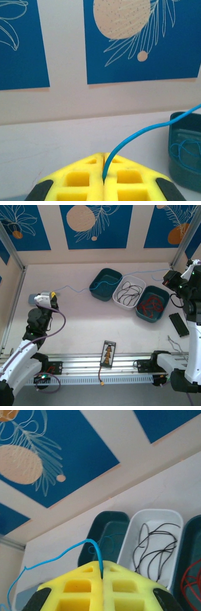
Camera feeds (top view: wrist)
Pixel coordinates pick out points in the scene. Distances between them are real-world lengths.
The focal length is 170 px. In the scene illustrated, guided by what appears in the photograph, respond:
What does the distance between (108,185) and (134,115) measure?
1.870ft

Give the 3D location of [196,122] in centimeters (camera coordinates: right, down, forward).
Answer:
(29.7, 6.8, 50.1)

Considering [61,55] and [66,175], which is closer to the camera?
[66,175]

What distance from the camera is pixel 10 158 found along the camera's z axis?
43.4 centimetres

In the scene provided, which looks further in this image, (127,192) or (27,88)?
(27,88)

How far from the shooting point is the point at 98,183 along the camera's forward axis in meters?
0.061

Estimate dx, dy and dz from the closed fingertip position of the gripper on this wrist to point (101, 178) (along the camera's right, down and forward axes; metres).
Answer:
(-0.002, -0.004, -0.028)

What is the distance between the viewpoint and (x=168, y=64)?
22.59 inches

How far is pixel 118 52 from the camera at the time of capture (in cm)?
53.1

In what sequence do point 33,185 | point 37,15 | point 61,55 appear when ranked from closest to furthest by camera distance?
point 33,185 → point 37,15 → point 61,55

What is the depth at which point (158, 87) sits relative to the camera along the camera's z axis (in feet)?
1.992

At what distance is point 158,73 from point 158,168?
0.328 meters

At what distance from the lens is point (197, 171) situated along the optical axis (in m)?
0.383

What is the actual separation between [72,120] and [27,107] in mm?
159

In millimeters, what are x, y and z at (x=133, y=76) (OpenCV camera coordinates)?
(115, -84, 574)

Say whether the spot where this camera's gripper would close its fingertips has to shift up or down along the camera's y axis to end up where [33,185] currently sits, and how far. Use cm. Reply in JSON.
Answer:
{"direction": "down", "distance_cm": 15.2}

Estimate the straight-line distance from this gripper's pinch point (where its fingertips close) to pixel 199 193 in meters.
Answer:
0.353

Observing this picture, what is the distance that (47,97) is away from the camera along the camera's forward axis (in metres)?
0.559

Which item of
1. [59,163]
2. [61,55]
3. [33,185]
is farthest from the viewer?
[61,55]

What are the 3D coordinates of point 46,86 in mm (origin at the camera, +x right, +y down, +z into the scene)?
(-177, -46, 543)

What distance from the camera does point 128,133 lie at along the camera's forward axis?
520 mm

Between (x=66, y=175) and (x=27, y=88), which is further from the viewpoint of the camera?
(x=27, y=88)

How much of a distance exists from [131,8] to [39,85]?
1.220 ft

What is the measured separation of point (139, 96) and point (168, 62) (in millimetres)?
157

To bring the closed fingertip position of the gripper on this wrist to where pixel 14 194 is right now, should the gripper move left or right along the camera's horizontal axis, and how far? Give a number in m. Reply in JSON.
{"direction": "left", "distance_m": 0.181}

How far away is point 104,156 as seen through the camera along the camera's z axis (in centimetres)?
8.9

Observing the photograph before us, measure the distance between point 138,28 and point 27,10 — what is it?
32.3 cm
